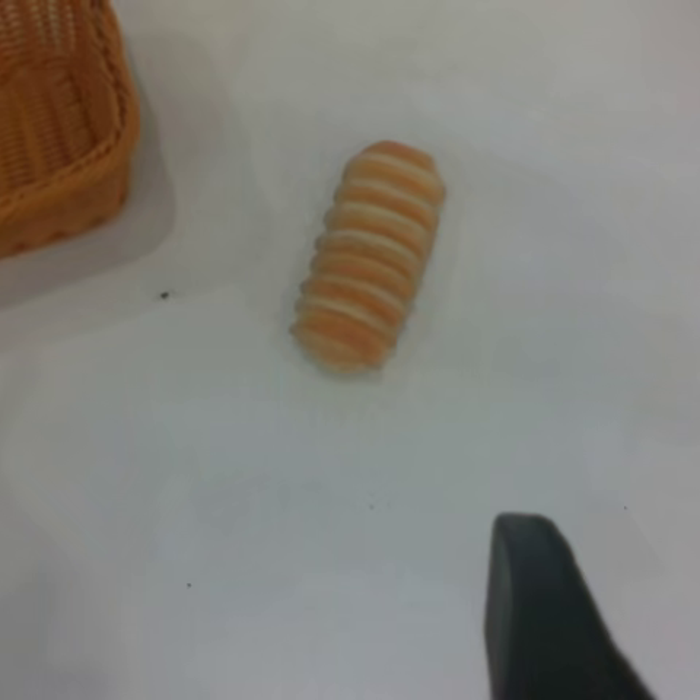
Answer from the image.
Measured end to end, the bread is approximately 14.6 cm.
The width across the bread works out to 6.5 cm.
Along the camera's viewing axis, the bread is 49.6 cm out.
